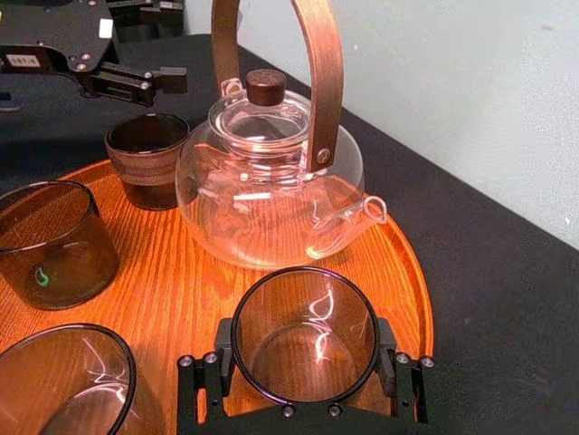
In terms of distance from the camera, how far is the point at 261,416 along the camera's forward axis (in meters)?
0.123

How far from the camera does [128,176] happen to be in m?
0.288

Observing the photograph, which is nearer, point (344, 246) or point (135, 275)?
point (344, 246)

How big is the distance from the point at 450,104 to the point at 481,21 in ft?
0.245

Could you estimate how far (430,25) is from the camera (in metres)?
0.336

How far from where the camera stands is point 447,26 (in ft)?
1.055

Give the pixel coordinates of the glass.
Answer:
(302, 336)

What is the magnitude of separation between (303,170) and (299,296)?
7.6cm

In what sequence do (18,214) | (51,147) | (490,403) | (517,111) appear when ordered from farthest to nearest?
(51,147) → (517,111) → (18,214) → (490,403)

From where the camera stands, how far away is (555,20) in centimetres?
25.2

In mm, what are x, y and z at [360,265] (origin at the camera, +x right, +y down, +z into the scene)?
(52, 32, 271)

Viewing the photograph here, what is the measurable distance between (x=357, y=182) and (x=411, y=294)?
0.087m

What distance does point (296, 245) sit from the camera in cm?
23.5

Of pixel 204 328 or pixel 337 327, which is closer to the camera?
pixel 337 327

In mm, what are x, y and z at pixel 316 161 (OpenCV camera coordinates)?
(14, -36, 210)

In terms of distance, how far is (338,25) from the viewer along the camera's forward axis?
1.443 ft

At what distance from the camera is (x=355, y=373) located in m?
0.189

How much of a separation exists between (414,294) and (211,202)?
154mm
